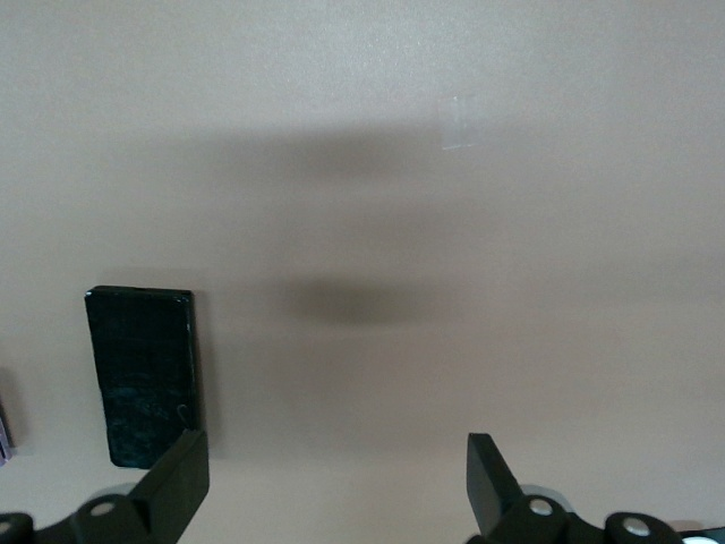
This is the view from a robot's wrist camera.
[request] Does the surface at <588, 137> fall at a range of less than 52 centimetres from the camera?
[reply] Yes.
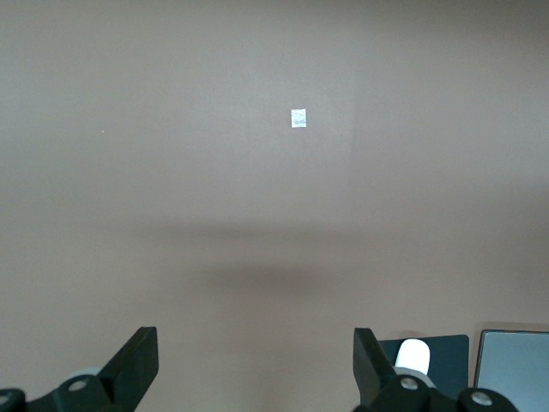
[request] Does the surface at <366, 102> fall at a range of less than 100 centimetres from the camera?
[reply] Yes.
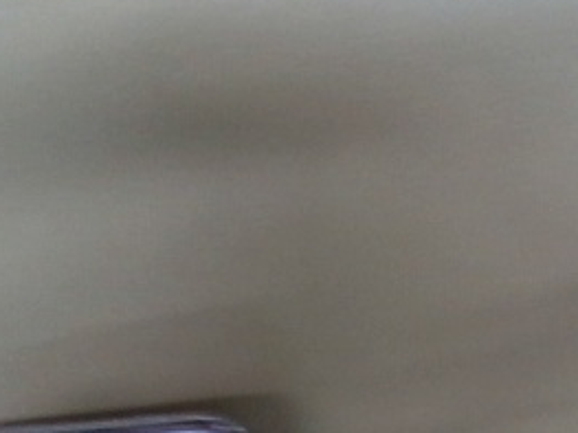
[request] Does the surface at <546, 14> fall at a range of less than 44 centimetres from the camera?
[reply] Yes.
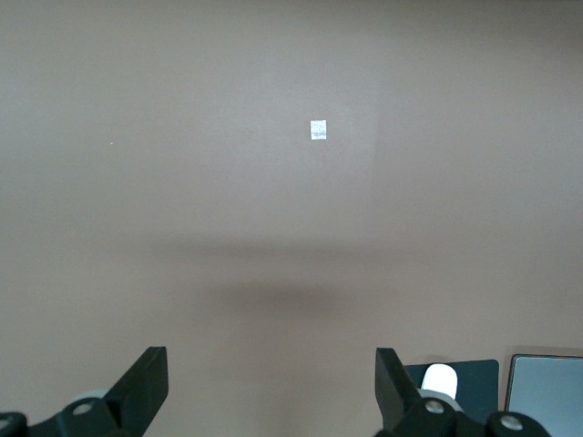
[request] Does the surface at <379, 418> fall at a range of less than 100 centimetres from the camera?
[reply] Yes.
